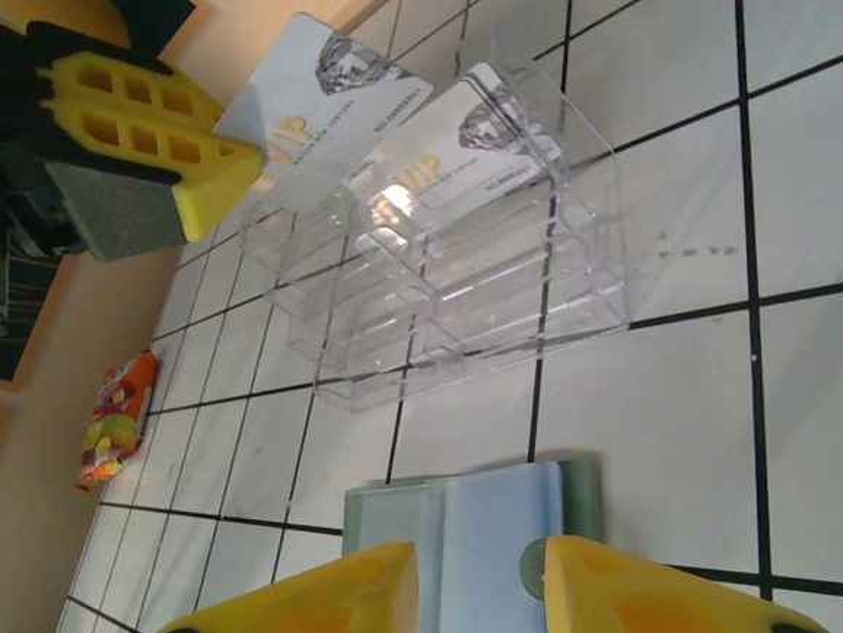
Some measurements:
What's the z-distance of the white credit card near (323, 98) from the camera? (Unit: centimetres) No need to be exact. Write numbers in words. nineteen centimetres
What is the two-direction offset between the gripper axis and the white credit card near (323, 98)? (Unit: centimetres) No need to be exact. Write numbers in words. five centimetres left, then six centimetres up
